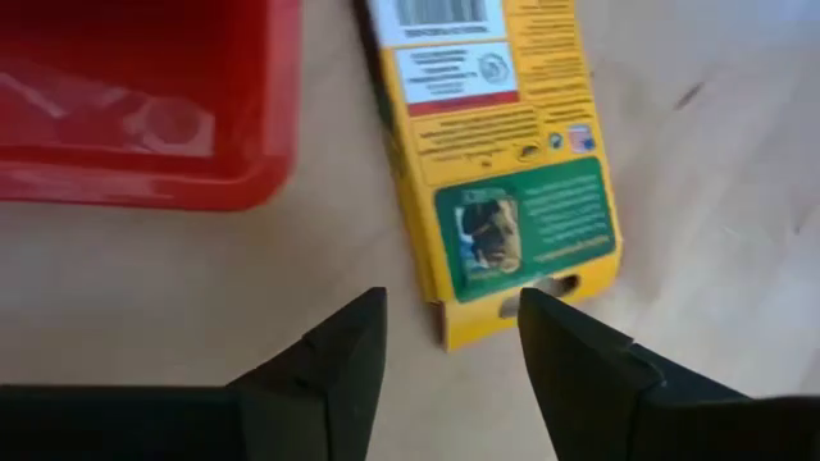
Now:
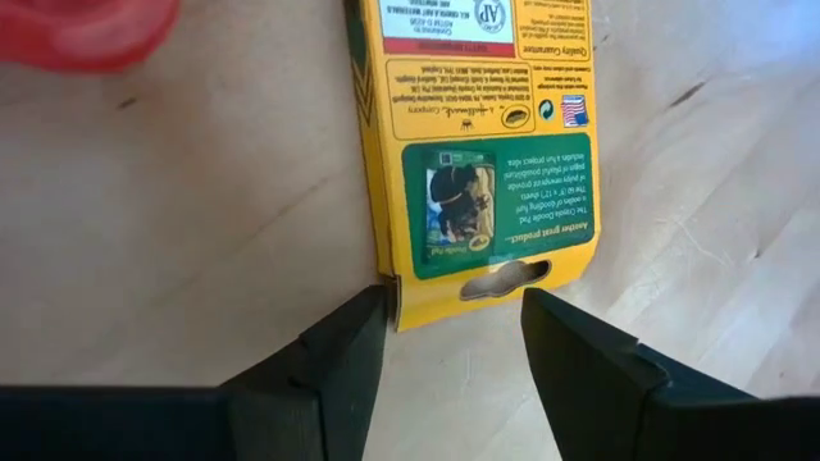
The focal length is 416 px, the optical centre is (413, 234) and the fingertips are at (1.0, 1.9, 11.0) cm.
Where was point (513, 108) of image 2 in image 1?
[525, 144]
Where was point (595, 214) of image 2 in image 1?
[614, 227]
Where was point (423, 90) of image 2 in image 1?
[444, 141]
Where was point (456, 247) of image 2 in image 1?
[490, 272]
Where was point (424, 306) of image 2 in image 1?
[468, 327]
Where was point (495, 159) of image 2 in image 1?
[514, 191]
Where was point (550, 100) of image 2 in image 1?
[557, 132]
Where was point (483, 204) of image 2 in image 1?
[509, 231]
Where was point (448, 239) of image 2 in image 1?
[481, 265]
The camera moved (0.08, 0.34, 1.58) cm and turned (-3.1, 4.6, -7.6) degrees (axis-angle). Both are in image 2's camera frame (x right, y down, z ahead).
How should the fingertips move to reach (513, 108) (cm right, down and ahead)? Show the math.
In image 1: (525, 144)
Lens distortion: small
Corrected for the turn = (525, 144) rotated by (3.1, -4.6, 7.6) degrees = (503, 136)
Shift in y = 136 - 108 = 28 px
Pixels from centre = 136 - 234 = -98 px
Depth = (focal length · move down - pixels from centre · move ahead) / shift = (416 · 0.34 - (-98) · 1.58) / 28 = (141.44 - (-154.84)) / 28 = 296.28 / 28 = 10.6 cm
Right of the camera = (x - centre x) · depth / focal length = (513 - 413) · 10.6 / 416 = 2.5 cm
Down from the camera = (y - centre y) · depth / focal length = (108 - 234) · 10.6 / 416 = -3.2 cm
From the fingertips = (right, down, depth) - fingertips = (2.5, -3.2, 10.6) - (1.0, 1.9, 11.0) = (1.5, -5.1, -0.4) cm
Between the fingers? no
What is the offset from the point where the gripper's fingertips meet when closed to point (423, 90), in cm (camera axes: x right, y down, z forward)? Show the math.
In image 1: (444, 141)
Lens distortion: small
Corrected for the turn = (444, 141) rotated by (3.1, -4.6, 7.6) degrees = (424, 120)
Shift in y = 120 - 90 = 30 px
Pixels from centre = 120 - 234 = -114 px
Depth = (focal length · move down - pixels from centre · move ahead) / shift = (416 · 0.34 - (-114) · 1.58) / 30 = (141.44 - (-180.12)) / 30 = 321.56 / 30 = 10.7 cm
Right of the camera = (x - centre x) · depth / focal length = (423 - 413) · 10.7 / 416 = 0.3 cm
Down from the camera = (y - centre y) · depth / focal length = (90 - 234) · 10.7 / 416 = -3.7 cm
From the fingertips = (right, down, depth) - fingertips = (0.3, -3.7, 10.7) - (1.0, 1.9, 11.0) = (-0.7, -5.6, -0.3) cm
Between the fingers? no
